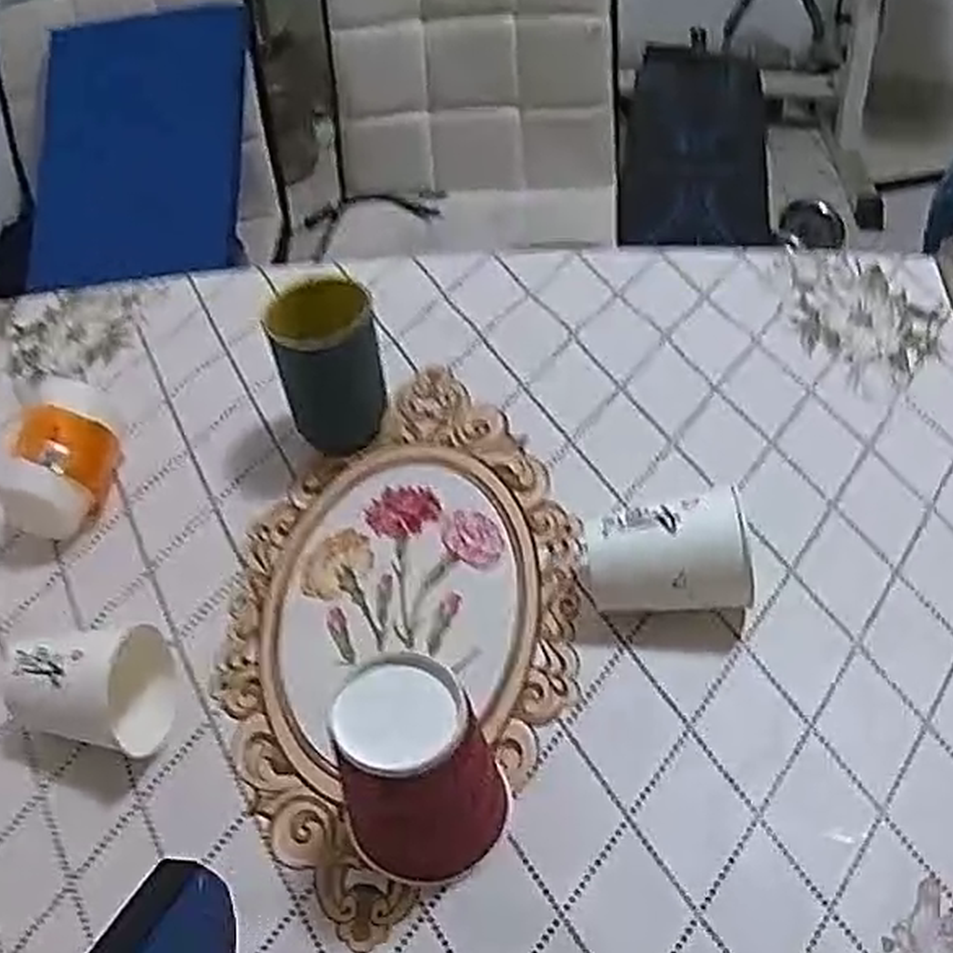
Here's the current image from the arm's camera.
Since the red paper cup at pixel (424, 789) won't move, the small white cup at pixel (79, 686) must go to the right in the image to meet it.
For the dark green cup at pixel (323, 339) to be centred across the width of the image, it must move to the right.
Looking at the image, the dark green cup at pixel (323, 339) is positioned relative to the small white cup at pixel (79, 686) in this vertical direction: up.
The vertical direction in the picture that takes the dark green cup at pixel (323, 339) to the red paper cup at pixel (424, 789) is down.
